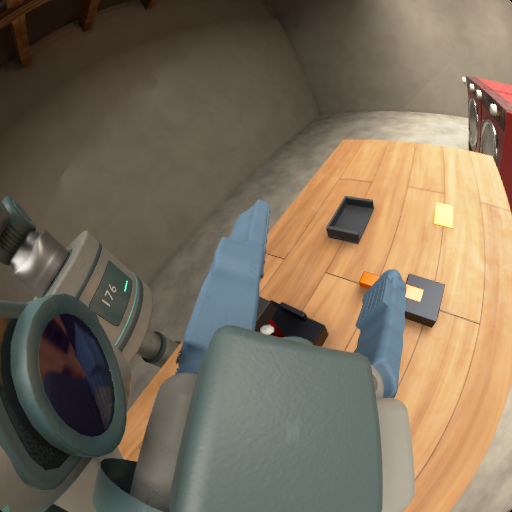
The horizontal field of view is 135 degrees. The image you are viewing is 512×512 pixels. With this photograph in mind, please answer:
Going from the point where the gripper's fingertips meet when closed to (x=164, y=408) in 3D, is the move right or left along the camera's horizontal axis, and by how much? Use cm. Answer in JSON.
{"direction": "left", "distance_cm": 2.4}

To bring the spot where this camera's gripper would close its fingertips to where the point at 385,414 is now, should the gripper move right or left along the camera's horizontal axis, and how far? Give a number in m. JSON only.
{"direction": "right", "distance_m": 0.035}

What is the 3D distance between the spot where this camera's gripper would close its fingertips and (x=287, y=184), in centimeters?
234.0

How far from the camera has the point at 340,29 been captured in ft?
6.440

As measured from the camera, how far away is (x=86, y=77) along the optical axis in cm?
110.1

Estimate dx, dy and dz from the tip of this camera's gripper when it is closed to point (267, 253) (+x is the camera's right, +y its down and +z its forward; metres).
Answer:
(0.026, 0.015, 0.444)

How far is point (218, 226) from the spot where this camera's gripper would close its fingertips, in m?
2.265

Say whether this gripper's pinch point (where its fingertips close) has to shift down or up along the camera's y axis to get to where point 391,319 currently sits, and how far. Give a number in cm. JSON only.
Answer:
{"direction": "down", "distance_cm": 5.6}

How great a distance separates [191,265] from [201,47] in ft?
8.928

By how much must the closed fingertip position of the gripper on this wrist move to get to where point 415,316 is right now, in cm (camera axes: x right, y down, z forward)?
(27.2, 12.7, 14.8)

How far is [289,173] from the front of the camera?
2484 millimetres

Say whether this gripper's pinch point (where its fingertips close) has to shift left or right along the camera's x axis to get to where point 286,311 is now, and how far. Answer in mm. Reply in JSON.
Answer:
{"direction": "right", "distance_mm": 51}

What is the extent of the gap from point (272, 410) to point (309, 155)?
3002 mm

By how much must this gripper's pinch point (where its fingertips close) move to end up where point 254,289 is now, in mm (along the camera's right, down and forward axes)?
(-6, 34, -72)

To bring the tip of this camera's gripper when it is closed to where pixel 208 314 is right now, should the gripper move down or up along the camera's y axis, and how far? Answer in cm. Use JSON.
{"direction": "down", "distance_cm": 4.0}

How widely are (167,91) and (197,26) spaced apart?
1.168 metres

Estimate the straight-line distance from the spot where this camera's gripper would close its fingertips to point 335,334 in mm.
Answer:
315

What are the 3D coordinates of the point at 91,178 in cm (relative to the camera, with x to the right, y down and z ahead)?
(-154.1, -72.6, 153.7)

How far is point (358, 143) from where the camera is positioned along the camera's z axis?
0.794 meters

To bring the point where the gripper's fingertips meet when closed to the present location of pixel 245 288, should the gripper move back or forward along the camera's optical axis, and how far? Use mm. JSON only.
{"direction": "back", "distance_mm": 74}
